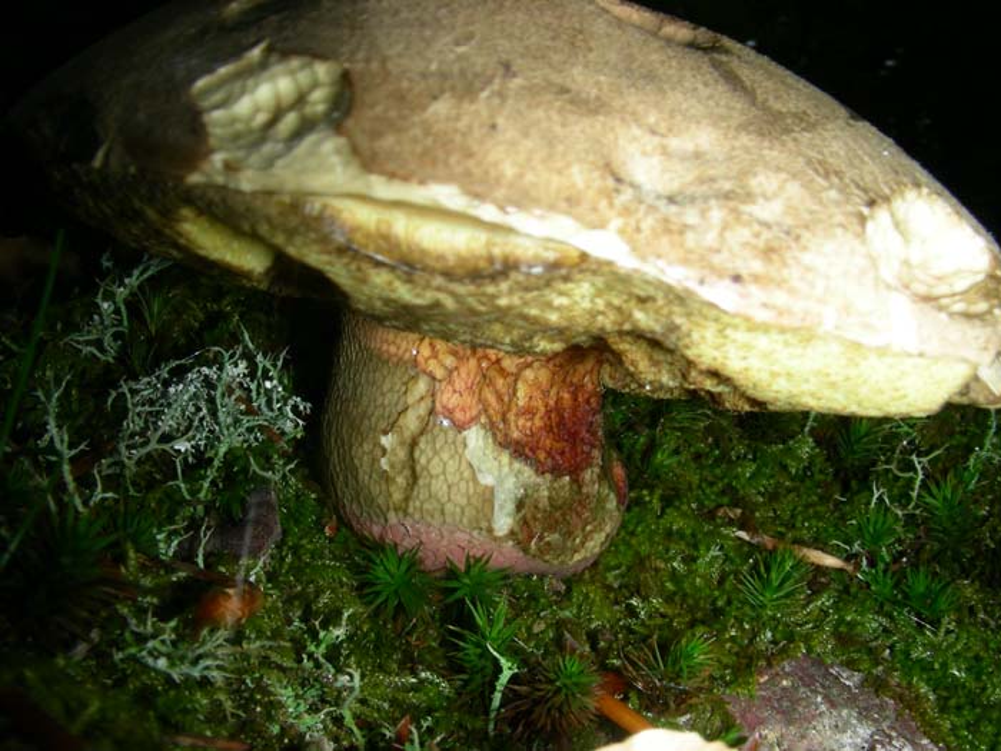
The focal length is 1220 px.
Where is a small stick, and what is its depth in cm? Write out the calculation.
Position in the image: (798, 551)
Edges: (734, 532), (857, 570)
Span in the image = sqrt((857 - 734)^2 + (570 - 532)^2) = 129 px
Real span ≈ 2.6 cm
Distance from the camera = focal length * real span / span in the image = 1220 * 2.6 / 129 = 24.6 cm
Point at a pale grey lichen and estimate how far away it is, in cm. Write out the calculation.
Position in the image: (208, 414)
Edges: (119, 434), (305, 401)
Span in the image = sqrt((305 - 119)^2 + (434 - 401)^2) = 189 px
Real span ≈ 3.6 cm
Distance from the camera = focal length * real span / span in the image = 1220 * 3.6 / 189 = 23.2 cm
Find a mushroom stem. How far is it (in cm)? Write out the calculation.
Position in the image: (472, 451)
Edges: (329, 396), (624, 505)
Span in the image = sqrt((624 - 329)^2 + (505 - 396)^2) = 314 px
Real span ≈ 5.6 cm
Distance from the camera = focal length * real span / span in the image = 1220 * 5.6 / 314 = 21.8 cm
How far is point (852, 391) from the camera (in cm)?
17.5
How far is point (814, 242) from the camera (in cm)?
16.8
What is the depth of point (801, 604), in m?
0.235
